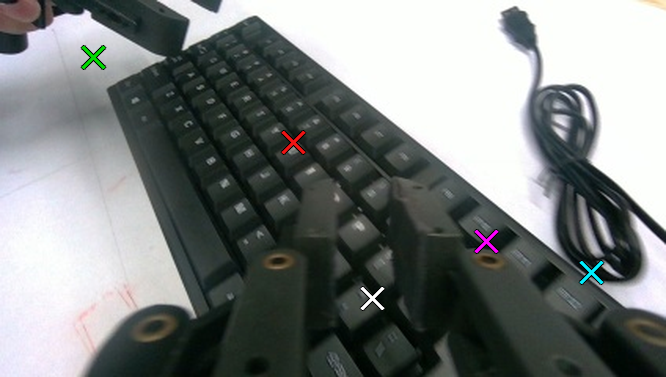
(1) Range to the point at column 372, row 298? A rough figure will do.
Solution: ~127 millimeters.
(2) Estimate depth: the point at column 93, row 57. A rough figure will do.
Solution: ~303 millimeters.
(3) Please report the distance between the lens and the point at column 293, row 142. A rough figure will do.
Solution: ~182 millimeters.
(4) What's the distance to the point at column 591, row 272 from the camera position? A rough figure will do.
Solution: ~136 millimeters.
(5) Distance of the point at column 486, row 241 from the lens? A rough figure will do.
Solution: ~133 millimeters.
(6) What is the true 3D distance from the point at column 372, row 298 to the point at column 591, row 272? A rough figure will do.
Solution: ~90 millimeters.
